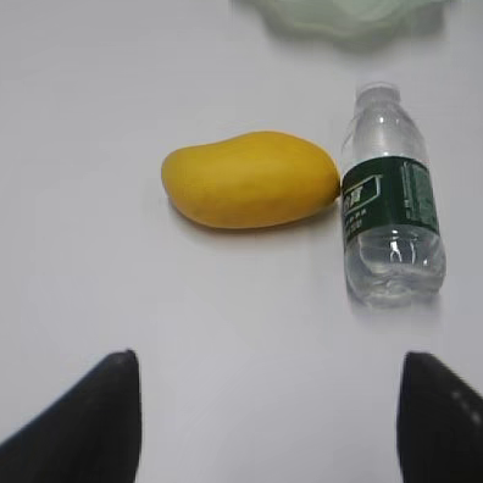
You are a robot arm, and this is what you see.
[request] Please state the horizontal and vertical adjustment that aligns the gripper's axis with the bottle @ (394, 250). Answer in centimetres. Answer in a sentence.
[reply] The sideways and vertical offset from the gripper's axis to the bottle @ (394, 250) is 7.8 centimetres to the right and 6.0 centimetres down.
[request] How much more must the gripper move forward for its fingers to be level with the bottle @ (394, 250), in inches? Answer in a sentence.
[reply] Ignoring sideways offset, the bottle @ (394, 250) is ahead of the fingertips along the tool axis by 9.0 inches.
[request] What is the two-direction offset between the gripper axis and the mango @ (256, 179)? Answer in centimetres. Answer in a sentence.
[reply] Aligning the claw with the mango @ (256, 179) in the gripper's own frame takes 0.3 centimetres to the left and 2.8 centimetres down.
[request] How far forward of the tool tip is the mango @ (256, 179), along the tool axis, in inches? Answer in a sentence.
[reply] Along the gripper's pointing direction, the mango @ (256, 179) lies ahead of the fingertips by 10.6 inches.
